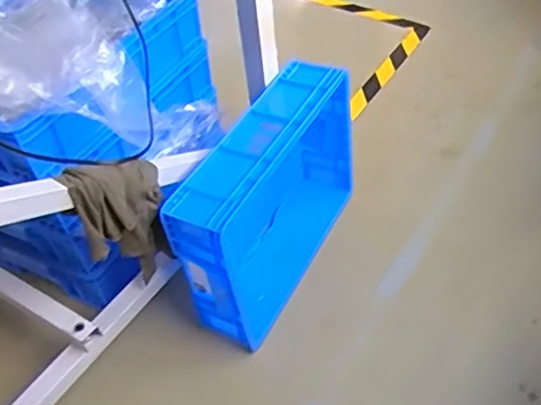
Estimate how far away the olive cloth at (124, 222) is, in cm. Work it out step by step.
Endpoints: (127, 162), (147, 284)
Real size: about 16.9 cm
Size in the image = sqrt((147 - 127)^2 + (284 - 162)^2) = 124 px
Focal length: about 610 px
Distance from the camera = focal length * real size / size in the image = 610 * 16.9 / 124 = 83.1 cm
